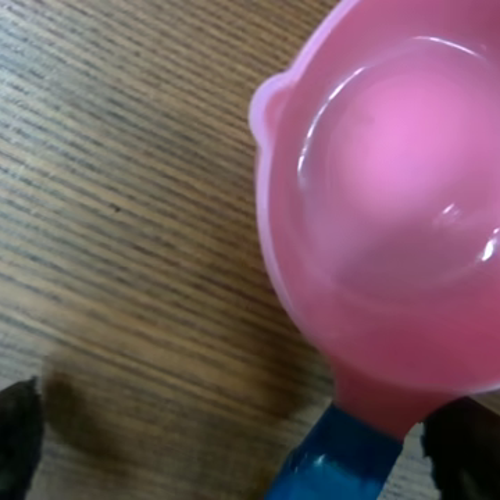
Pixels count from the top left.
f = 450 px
<question>Viewing this photo on a small screen that starts at the top and scrolls down, which of the pink plastic scoop at pixel (x=468, y=124) or the blue handle at pixel (x=339, y=465) comes into view first?</question>
<answer>The pink plastic scoop</answer>
<question>Would a rule saying the gripper must be to the right of the pink plastic scoop at pixel (x=468, y=124), in the camera's view, be satisfied?</question>
<answer>No</answer>
<question>After rotating the image 180 degrees, is the pink plastic scoop at pixel (x=468, y=124) on the left or right of the blue handle at pixel (x=339, y=465)?</question>
<answer>Left</answer>
<question>Gust hitting the blue handle at pixel (x=339, y=465) on its outward-facing side: would it move right or left in the photo?</question>
<answer>Left</answer>
